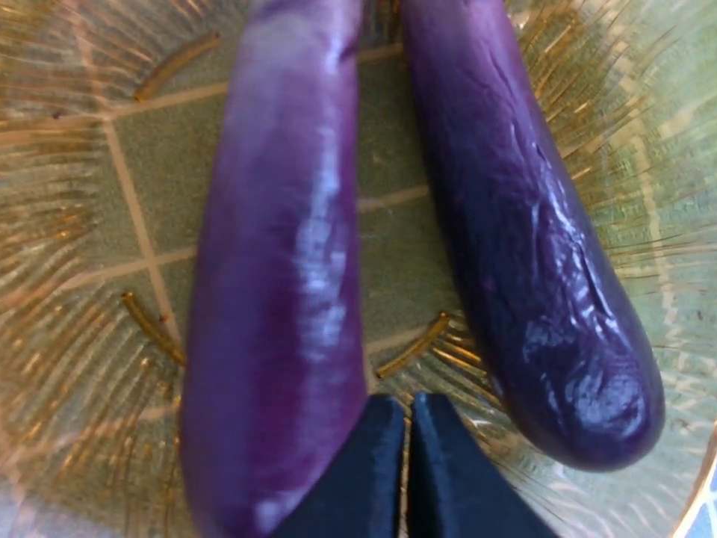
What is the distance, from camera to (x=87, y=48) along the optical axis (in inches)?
6.73

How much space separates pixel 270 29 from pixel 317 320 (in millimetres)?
67

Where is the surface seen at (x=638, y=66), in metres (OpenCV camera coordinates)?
(0.078, -0.056, 0.186)

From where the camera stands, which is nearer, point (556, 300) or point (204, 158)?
point (556, 300)

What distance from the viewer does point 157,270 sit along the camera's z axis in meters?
0.180

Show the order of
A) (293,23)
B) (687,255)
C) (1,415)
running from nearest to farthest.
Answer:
(293,23) < (1,415) < (687,255)

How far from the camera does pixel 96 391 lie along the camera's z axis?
0.179 meters

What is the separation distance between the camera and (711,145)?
193 millimetres

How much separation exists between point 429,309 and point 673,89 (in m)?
0.094

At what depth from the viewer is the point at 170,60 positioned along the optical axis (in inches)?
6.92

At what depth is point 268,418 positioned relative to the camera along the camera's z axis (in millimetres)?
149

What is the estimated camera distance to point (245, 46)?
0.527 feet

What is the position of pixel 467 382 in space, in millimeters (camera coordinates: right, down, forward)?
(32, 33, 194)

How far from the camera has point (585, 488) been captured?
202 mm

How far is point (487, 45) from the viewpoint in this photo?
160 millimetres

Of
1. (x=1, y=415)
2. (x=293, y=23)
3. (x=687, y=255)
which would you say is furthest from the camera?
(x=687, y=255)

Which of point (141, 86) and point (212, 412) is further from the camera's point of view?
point (141, 86)

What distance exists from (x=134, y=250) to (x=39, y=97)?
0.141 feet

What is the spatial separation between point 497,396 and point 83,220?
116mm

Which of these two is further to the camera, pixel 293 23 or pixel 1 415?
pixel 1 415

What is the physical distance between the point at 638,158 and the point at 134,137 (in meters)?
0.138

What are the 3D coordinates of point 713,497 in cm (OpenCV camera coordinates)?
(11.3, 7.3, 21.0)
